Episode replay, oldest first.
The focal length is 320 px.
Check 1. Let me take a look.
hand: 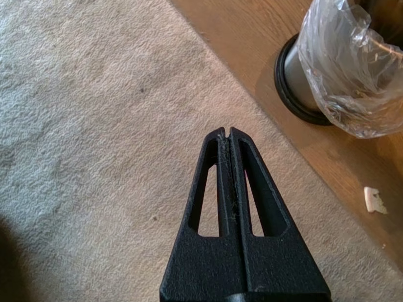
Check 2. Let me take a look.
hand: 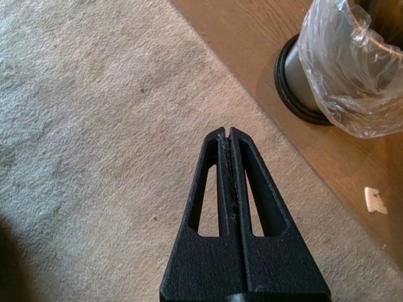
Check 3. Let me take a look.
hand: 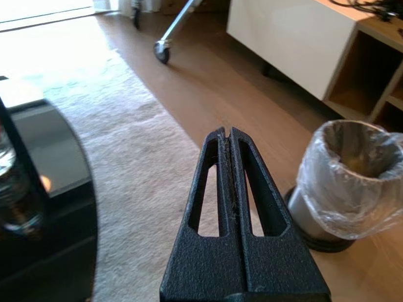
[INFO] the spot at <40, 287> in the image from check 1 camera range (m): 0.64
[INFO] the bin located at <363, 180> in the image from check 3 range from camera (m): 0.67
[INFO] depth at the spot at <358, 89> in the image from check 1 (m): 0.49
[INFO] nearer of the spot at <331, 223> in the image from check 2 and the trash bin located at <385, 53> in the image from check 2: trash bin located at <385, 53> in the image from check 2
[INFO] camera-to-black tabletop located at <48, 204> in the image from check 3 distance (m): 0.41
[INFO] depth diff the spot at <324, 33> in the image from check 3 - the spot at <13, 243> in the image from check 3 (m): 0.71
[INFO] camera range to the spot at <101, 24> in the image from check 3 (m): 1.76
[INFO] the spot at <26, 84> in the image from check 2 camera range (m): 0.72
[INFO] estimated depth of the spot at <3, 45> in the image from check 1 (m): 0.74
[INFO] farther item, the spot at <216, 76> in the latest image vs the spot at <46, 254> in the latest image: spot at <216, 76> in the latest image
